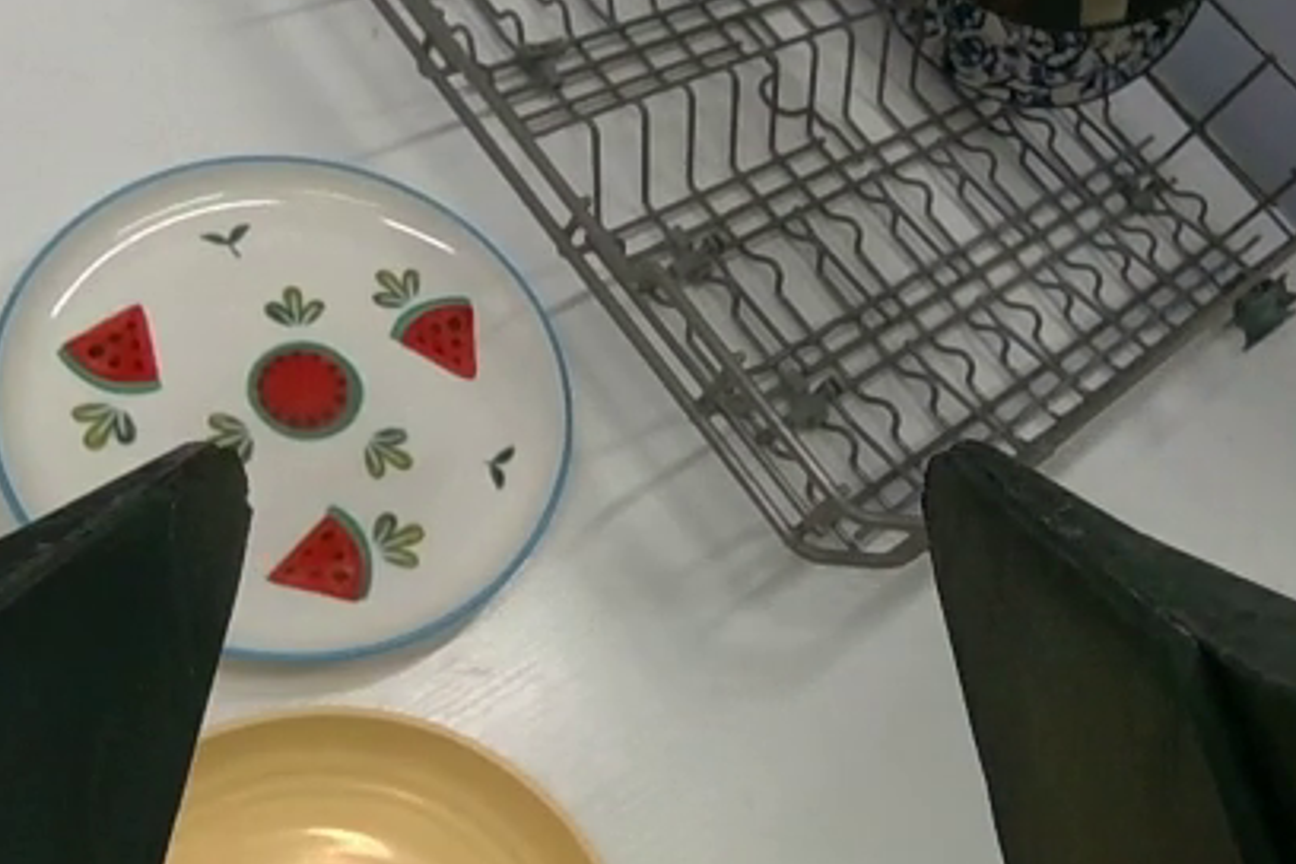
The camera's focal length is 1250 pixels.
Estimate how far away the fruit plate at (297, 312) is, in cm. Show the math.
Real size ≈ 20.5 cm
Edges: (48, 246), (528, 551)
Size in pixels = √((528 - 48)² + (551 - 246)²) = 569 px
Depth = focal length × real size / size in pixels = 1250 × 20.5 / 569 = 45.0 cm
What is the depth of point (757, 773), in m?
0.45
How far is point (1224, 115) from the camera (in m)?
0.80
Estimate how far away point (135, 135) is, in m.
0.50
